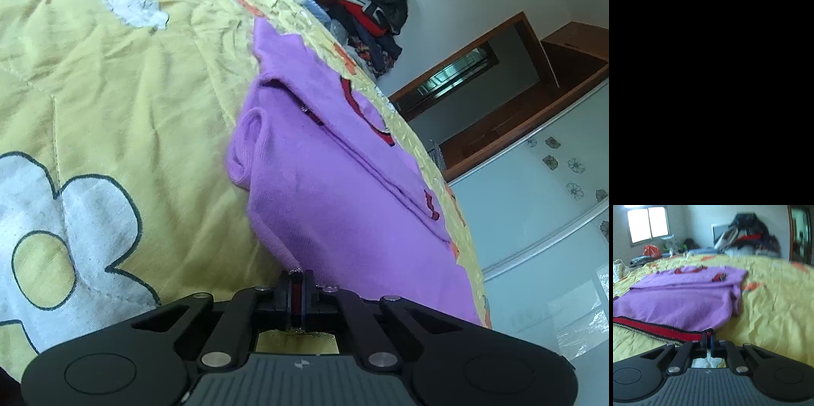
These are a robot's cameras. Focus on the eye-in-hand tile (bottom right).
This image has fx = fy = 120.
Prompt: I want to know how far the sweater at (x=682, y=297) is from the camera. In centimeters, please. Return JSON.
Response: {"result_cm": 28.8}

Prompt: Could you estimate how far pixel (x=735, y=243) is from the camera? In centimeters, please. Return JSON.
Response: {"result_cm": 182.5}

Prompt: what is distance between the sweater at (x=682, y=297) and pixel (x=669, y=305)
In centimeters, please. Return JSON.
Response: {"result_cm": 4.0}

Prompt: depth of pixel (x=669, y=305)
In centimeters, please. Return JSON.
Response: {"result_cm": 26.4}

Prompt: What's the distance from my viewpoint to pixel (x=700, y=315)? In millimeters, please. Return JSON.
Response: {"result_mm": 223}

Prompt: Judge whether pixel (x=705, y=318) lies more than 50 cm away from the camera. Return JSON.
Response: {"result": false}

